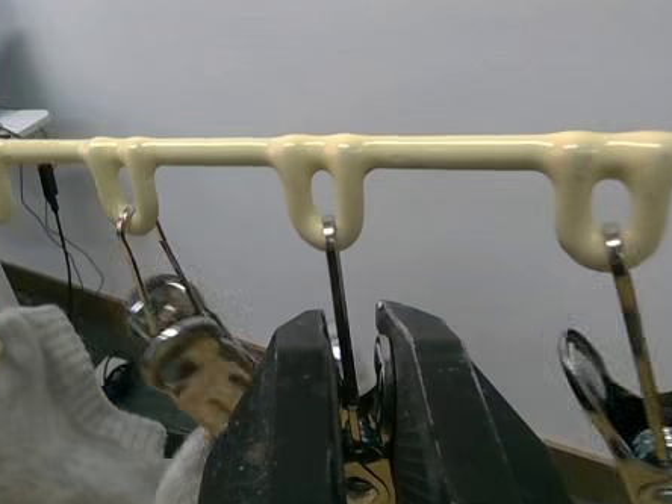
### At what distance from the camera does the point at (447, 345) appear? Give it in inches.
About 3.2 in from the camera.

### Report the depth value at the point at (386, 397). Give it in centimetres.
Roughly 8.9 cm.

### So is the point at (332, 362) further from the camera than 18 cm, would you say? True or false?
False.

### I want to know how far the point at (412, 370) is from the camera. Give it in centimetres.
7.9 cm or so.

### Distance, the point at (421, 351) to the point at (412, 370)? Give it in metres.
About 0.003 m apart.

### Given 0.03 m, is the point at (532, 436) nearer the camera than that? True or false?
False.

